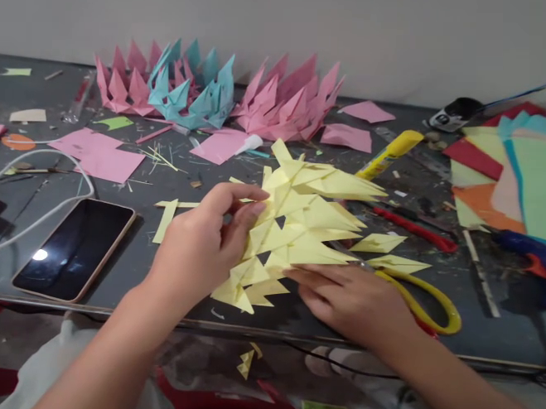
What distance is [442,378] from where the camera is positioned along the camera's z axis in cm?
22.9

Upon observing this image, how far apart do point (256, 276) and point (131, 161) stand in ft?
0.966

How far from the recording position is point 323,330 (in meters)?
0.267

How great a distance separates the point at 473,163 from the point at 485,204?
0.112m

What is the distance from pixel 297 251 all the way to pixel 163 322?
0.119m

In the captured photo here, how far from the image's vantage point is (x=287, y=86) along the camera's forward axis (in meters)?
0.525

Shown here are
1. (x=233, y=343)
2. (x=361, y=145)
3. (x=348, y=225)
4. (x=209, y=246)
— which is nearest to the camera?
(x=209, y=246)

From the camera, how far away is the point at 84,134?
0.372 metres

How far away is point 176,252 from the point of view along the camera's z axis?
6.30 inches

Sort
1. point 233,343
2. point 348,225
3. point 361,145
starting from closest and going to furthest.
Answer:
point 348,225 → point 361,145 → point 233,343

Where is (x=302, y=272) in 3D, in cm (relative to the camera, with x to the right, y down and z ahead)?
(2.9, 8.9, 26.8)

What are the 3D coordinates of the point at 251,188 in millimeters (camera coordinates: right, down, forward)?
(-16, -14, 189)

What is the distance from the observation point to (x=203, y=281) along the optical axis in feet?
0.537

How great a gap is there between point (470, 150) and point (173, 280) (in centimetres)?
61.8

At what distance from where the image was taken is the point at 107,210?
10.99 inches

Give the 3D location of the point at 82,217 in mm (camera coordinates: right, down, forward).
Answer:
(-218, 15, 261)

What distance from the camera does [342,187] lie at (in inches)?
9.14

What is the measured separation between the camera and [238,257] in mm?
181

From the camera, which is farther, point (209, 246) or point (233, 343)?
point (233, 343)

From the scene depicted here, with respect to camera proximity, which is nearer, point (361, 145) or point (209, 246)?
point (209, 246)

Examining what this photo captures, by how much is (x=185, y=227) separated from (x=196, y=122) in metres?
0.341

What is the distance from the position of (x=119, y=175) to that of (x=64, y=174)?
0.074 metres
